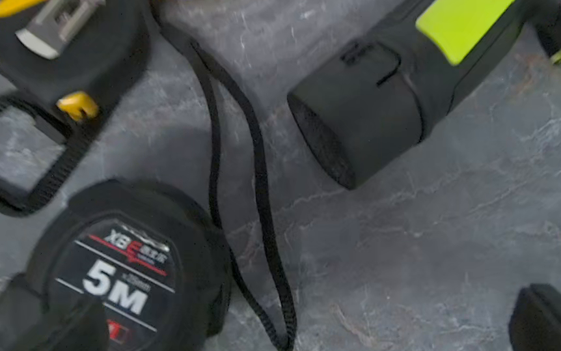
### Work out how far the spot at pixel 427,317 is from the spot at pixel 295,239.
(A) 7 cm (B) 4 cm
A

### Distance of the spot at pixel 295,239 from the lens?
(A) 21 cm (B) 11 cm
A

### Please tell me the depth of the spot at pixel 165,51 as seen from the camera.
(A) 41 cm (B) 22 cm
B

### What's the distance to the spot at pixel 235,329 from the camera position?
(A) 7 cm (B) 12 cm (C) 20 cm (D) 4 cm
C

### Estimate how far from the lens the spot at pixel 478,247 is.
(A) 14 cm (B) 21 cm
B

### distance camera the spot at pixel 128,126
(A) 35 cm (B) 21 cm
B

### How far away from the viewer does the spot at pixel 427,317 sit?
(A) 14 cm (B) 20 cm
B

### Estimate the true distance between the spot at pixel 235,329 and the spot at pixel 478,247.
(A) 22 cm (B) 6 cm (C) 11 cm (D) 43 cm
C

